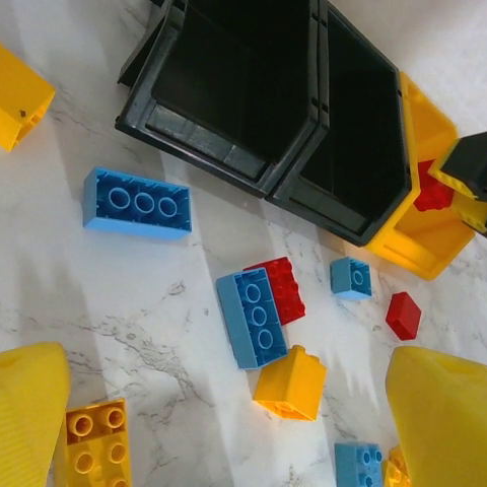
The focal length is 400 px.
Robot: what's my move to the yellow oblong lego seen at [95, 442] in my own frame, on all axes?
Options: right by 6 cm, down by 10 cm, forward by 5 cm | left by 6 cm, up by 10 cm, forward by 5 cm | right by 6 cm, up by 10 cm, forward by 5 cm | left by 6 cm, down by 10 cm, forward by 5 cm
left by 6 cm, down by 10 cm, forward by 5 cm
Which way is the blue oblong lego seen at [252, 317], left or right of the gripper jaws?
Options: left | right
right
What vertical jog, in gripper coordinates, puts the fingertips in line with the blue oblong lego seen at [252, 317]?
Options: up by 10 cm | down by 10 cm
down by 10 cm
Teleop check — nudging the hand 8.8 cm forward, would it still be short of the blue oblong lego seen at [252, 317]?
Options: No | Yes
Yes
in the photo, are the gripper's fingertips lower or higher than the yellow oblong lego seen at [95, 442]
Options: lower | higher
higher
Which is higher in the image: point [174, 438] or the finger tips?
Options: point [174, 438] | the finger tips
the finger tips
